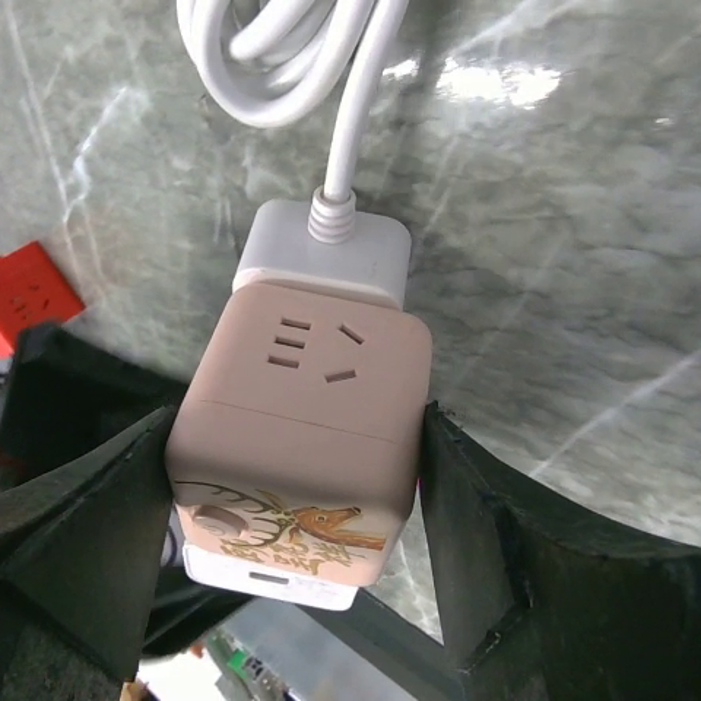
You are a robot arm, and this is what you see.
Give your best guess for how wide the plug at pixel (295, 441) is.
Probably around 5.4 cm.
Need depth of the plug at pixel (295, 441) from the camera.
Maybe 12.5 cm.
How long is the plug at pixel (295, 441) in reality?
Roughly 8.7 cm at its longest.
